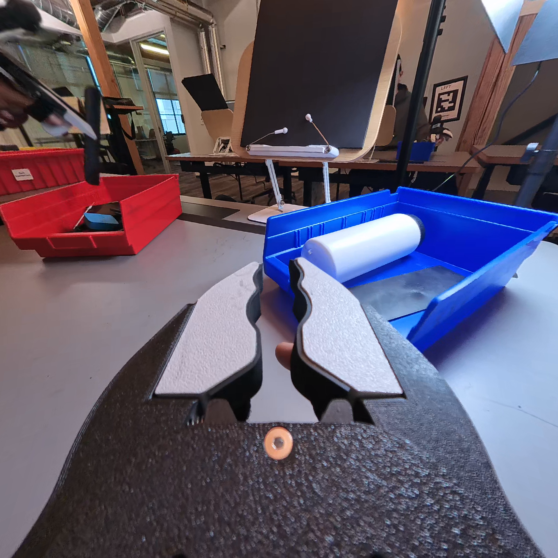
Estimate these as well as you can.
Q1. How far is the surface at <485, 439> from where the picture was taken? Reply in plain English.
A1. From where the picture was taken, the surface at <485, 439> is about 0.173 meters away.

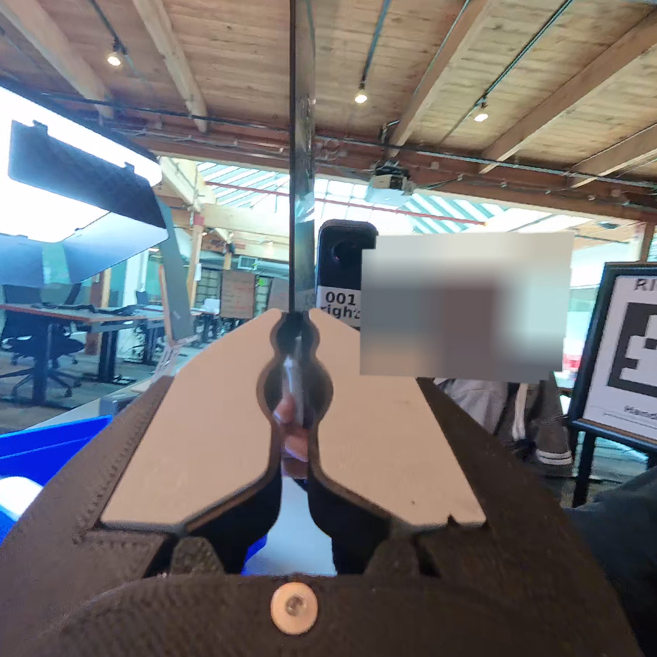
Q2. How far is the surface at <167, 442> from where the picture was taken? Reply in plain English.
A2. From where the picture was taken, the surface at <167, 442> is about 0.074 meters away.

